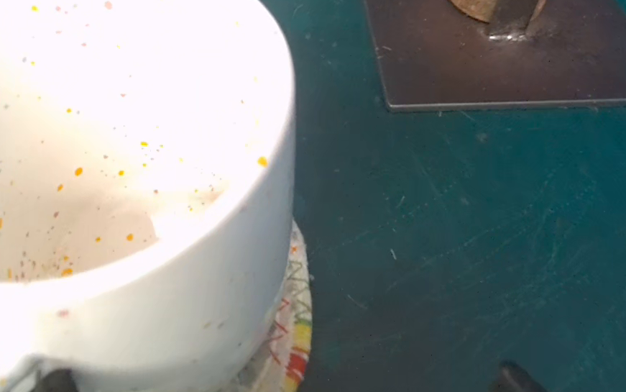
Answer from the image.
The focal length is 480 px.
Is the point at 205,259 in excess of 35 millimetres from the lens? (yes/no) Yes
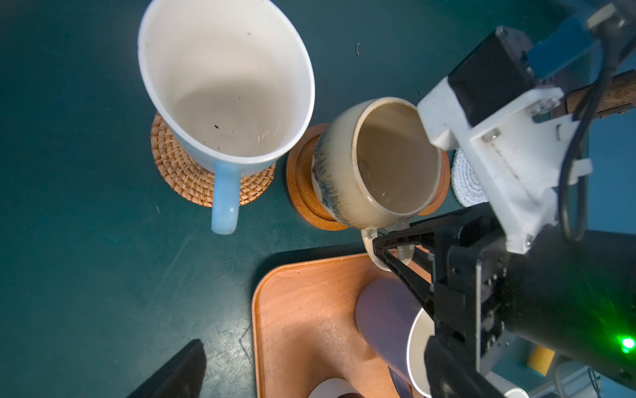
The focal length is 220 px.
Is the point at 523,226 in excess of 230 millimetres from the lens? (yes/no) No
